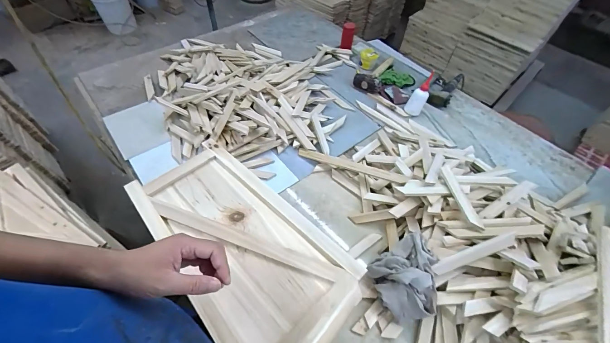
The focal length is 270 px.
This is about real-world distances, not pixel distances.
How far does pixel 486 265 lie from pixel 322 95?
0.77 m

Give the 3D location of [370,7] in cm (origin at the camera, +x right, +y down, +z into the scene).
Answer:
(45.0, -113.1, 187.8)

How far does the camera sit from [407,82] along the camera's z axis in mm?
1145

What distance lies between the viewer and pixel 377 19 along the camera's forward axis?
82.44 inches

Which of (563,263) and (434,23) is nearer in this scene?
(563,263)

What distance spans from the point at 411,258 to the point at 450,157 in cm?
38.6

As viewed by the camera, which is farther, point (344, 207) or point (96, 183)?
point (96, 183)

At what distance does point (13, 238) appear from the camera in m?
0.34

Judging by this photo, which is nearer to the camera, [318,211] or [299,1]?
[318,211]

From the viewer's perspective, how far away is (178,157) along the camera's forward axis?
0.91 metres

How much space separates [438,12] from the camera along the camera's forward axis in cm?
179.4

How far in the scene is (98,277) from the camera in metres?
0.32

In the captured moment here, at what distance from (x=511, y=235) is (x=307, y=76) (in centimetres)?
89.0

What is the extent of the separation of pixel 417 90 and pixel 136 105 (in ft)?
3.43

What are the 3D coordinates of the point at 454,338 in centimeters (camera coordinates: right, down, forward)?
(32.6, 36.4, 59.6)

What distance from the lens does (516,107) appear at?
2057mm

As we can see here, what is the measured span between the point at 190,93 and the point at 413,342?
3.398 ft

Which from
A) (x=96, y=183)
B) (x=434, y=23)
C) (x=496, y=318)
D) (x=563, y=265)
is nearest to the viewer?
(x=496, y=318)

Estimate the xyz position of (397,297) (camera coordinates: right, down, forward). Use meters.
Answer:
(0.207, 0.280, 0.610)

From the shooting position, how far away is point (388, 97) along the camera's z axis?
1.10m

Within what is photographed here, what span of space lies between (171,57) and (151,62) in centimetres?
9.9

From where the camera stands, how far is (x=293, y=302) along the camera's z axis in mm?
458

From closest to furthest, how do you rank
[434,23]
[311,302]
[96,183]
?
[311,302], [96,183], [434,23]
